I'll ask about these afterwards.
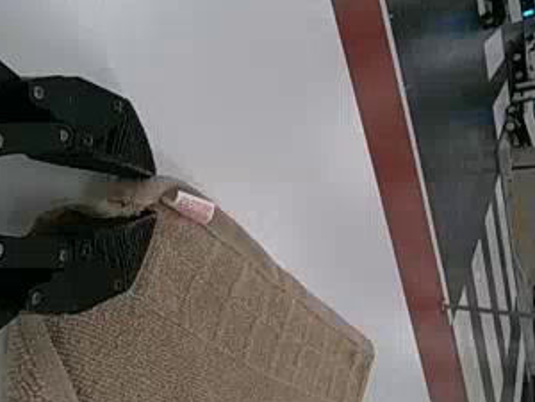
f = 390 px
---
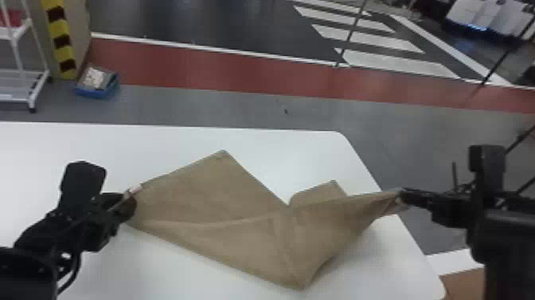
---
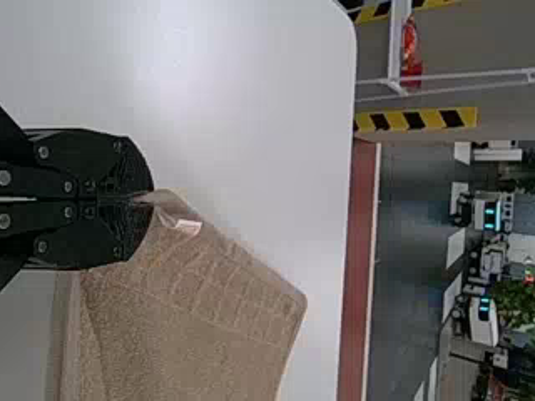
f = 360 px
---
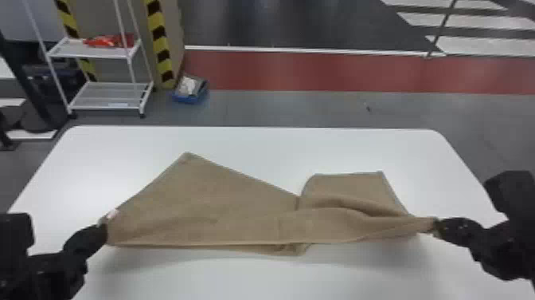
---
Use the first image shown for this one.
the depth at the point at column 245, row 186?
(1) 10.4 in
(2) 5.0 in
1
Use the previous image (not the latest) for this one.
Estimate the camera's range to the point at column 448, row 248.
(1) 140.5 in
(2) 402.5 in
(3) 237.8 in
3
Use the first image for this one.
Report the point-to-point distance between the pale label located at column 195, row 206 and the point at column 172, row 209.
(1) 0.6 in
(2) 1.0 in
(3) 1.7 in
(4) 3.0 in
1
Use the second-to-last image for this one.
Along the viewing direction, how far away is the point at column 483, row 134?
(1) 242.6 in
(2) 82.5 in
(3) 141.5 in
2
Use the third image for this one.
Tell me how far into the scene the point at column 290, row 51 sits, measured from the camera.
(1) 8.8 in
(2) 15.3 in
2
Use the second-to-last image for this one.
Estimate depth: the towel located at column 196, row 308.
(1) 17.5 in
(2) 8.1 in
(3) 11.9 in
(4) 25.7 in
3
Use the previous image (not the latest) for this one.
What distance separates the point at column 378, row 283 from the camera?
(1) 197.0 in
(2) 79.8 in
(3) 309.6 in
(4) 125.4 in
4
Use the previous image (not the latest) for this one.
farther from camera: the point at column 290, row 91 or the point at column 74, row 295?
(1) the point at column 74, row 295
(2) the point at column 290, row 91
2
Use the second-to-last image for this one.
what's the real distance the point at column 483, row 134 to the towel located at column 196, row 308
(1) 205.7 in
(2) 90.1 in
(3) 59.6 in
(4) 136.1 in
2
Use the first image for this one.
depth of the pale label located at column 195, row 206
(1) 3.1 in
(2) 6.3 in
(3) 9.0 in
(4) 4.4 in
3
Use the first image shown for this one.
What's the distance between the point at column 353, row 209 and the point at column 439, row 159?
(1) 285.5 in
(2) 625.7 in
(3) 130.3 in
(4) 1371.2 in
3
